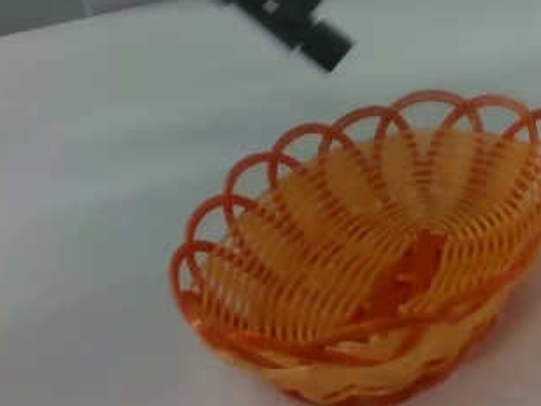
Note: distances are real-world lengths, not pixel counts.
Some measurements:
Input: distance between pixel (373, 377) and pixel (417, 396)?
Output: roughly 3.5 cm
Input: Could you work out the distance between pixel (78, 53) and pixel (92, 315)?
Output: roughly 36.7 cm
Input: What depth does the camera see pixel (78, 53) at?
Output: roughly 73.9 cm
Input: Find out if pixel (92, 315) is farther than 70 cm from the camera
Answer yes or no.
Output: no
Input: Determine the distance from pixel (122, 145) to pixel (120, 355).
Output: roughly 20.7 cm
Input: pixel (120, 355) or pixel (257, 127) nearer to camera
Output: pixel (120, 355)
